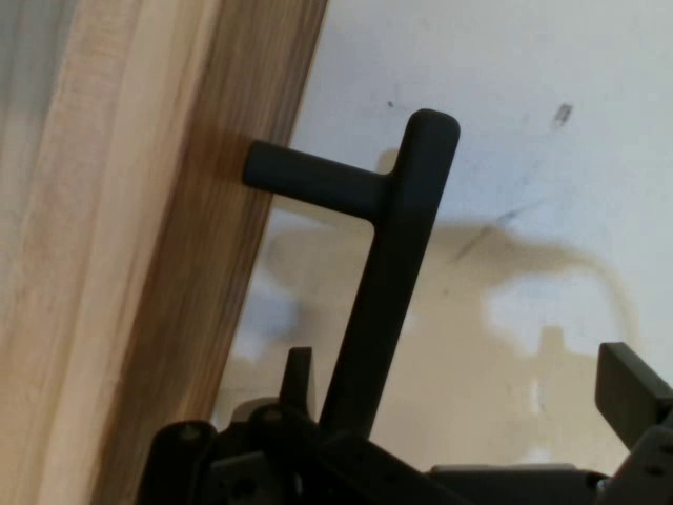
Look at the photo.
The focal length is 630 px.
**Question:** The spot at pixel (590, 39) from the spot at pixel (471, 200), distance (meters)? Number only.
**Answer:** 0.073

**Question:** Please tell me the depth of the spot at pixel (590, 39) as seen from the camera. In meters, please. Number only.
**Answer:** 0.237

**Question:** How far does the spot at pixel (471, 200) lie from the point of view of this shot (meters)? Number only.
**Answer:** 0.244

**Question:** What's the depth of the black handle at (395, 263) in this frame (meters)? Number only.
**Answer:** 0.176

